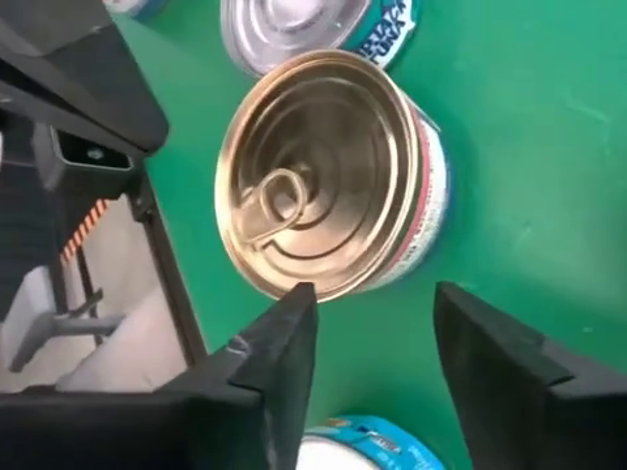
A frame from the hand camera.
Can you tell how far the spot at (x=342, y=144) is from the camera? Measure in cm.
approx. 13.6 cm
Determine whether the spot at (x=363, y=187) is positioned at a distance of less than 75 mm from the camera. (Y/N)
N
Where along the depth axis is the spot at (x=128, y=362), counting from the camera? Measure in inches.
approx. 24.3 in
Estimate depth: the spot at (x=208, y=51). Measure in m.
approx. 0.252 m
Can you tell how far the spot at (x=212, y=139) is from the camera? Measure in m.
approx. 0.244 m
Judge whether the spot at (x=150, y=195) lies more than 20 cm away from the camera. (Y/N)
Y
